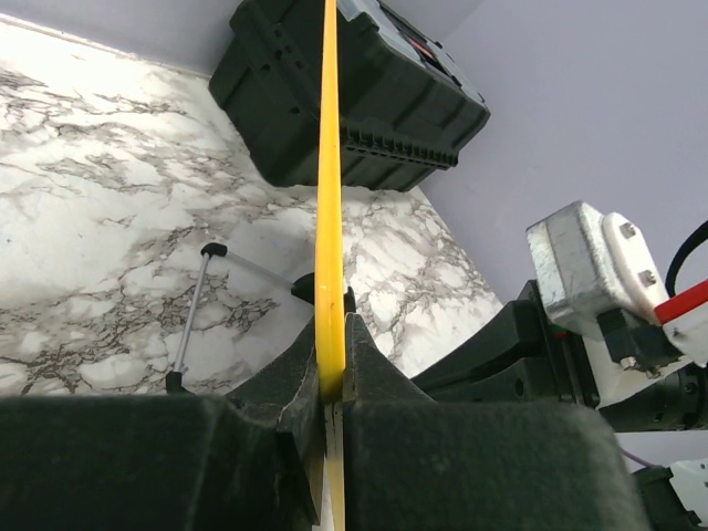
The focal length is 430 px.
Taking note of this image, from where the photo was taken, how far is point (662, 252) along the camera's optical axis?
2.370 feet

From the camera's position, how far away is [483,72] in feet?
2.715

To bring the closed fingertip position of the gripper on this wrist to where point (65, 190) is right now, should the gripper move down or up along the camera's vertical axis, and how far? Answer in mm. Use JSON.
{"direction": "up", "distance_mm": 80}

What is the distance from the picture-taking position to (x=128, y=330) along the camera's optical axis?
0.298m

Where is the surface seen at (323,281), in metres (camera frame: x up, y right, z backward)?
(-0.003, -0.008, -0.108)

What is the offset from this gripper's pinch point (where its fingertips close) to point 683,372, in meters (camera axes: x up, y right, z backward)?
(-0.029, 0.159, -0.052)

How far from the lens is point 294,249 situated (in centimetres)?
48.5

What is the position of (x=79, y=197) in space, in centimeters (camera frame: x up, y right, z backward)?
(5.7, -21.4, -33.1)

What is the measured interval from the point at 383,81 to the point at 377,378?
430 millimetres

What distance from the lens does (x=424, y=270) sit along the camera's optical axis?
69.6 cm

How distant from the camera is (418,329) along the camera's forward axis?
0.574 meters

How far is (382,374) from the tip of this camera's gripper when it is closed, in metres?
0.058

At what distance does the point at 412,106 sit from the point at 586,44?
42.0cm

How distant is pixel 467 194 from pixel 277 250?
541mm

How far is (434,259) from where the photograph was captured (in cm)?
74.6

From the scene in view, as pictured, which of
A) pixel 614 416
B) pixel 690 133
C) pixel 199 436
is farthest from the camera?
pixel 690 133

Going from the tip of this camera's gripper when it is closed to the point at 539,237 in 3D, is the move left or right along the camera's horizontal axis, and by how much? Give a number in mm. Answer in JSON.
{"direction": "right", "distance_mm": 74}

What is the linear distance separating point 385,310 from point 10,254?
380mm

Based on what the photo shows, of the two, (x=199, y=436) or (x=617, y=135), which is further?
(x=617, y=135)

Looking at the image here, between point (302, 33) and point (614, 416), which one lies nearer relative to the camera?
point (614, 416)

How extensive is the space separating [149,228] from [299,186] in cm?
24.4

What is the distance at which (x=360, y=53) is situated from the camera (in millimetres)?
431

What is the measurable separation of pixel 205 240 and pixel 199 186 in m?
0.071

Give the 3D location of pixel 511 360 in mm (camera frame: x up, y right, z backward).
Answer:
(-42, 73, -205)

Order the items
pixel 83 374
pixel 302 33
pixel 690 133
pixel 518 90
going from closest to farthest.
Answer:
pixel 83 374, pixel 302 33, pixel 690 133, pixel 518 90

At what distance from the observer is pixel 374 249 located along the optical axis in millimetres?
617

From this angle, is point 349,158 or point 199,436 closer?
point 199,436
